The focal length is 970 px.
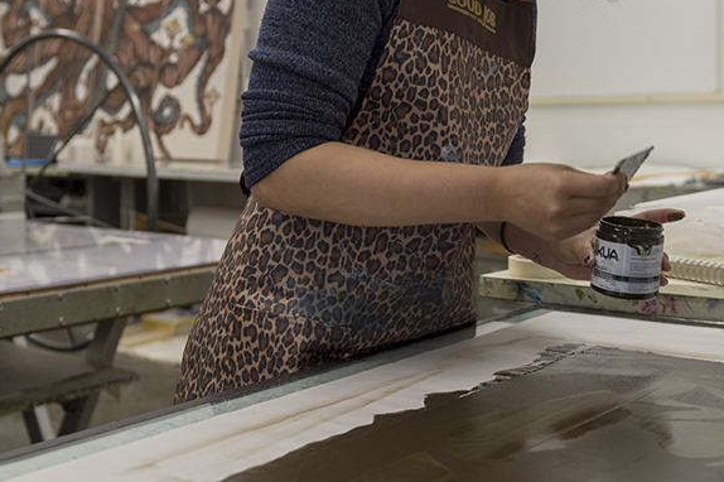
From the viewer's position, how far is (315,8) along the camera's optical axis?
1.00m

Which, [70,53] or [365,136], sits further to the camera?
[70,53]

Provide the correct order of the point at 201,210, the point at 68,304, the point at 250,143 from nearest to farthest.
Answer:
the point at 250,143
the point at 68,304
the point at 201,210

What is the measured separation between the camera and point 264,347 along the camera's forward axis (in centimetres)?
117

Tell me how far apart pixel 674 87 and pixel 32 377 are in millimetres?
2554

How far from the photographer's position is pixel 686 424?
877 millimetres

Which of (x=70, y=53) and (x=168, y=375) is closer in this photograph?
(x=168, y=375)

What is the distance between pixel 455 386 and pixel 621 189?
0.86 ft

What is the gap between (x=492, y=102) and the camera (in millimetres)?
1260

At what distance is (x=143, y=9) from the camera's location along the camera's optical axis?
5.57 meters

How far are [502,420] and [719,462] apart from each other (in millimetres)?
191

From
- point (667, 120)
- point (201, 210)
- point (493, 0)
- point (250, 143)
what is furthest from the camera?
point (201, 210)

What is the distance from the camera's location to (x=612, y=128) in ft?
12.6

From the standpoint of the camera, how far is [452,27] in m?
1.15

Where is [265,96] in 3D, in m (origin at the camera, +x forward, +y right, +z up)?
(1.02, -0.10, 0.15)

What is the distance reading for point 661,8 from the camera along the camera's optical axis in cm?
364

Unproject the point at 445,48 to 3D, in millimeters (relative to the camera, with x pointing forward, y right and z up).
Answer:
(1146, 101, 232)

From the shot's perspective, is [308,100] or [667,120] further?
[667,120]

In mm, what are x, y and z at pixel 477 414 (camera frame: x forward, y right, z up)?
(904, 107, -158)

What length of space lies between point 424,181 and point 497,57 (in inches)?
14.2

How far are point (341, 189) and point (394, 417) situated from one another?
24 cm

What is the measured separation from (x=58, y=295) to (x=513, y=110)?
92cm

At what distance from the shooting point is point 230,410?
91 centimetres
